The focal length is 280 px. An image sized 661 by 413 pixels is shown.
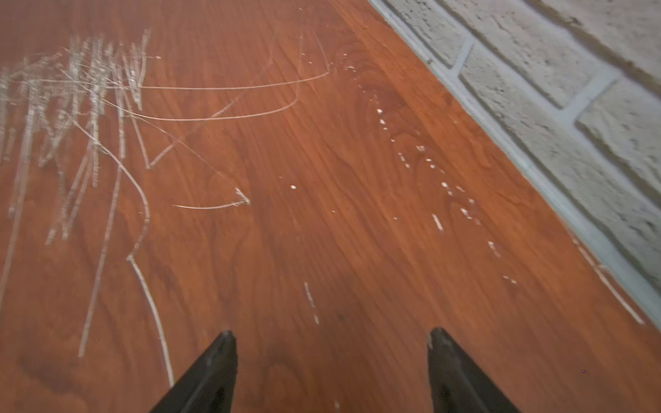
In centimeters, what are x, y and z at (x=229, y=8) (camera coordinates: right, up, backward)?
(-10.8, 20.0, -29.5)

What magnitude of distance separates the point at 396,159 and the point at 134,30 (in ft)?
0.888

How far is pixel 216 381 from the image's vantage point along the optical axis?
3.29 inches

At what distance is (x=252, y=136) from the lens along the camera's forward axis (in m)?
0.207

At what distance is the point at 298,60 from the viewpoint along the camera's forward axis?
256 millimetres

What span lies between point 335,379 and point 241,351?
47 mm

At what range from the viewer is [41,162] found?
18.5 centimetres

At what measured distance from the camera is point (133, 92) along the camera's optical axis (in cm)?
22.0

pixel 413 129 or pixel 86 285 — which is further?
pixel 413 129

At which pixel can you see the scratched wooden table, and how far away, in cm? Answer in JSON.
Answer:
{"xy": [339, 223], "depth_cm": 17.8}

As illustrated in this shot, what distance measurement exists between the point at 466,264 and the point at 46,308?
0.730 ft

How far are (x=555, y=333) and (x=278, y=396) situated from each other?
0.488ft

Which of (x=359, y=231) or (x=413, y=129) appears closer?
(x=359, y=231)

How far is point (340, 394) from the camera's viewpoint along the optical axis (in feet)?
0.446

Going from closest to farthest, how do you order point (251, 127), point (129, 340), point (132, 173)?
point (129, 340) < point (132, 173) < point (251, 127)

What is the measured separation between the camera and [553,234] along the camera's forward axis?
0.188 metres

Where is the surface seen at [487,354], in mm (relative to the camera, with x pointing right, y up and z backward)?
(81, -70, -148)

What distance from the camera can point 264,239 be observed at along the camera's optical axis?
17.0 centimetres
